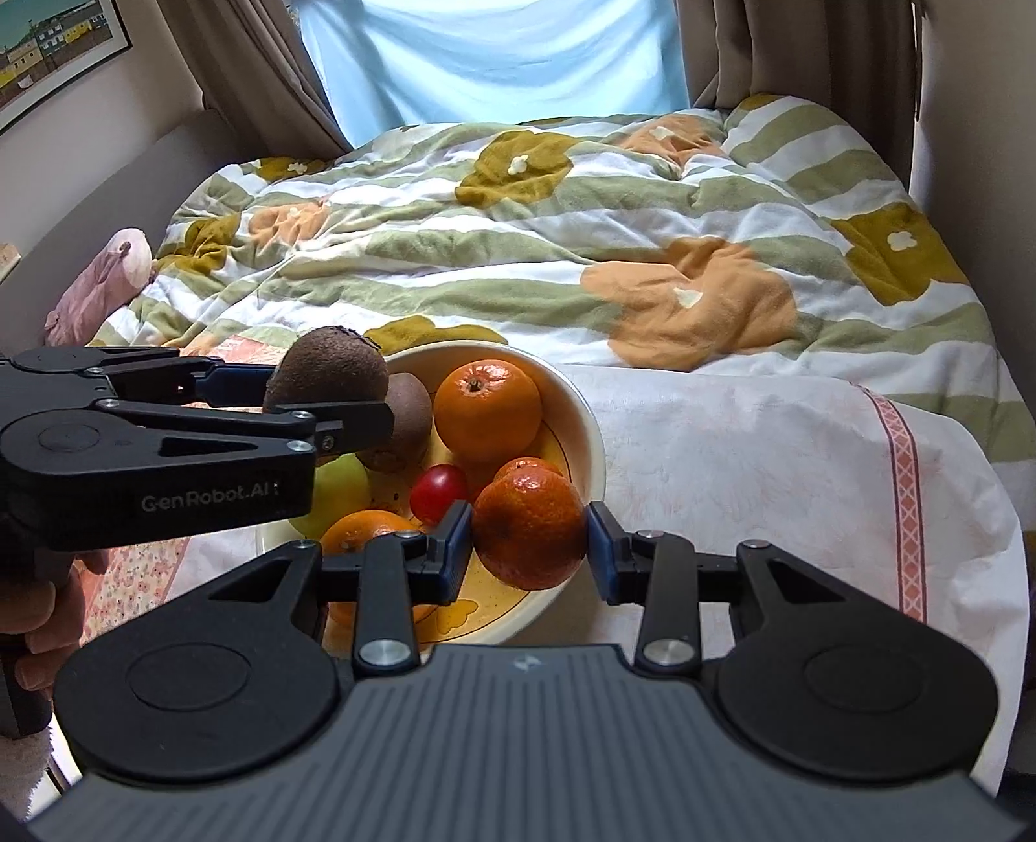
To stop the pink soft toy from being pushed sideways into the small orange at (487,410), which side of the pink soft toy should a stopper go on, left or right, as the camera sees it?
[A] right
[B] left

[A] right

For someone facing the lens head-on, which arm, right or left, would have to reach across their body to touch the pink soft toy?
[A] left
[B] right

[A] left

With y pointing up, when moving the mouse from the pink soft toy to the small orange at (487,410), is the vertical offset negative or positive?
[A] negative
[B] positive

[A] negative

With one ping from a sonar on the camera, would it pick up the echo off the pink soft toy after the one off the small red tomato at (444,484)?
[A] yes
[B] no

[A] yes

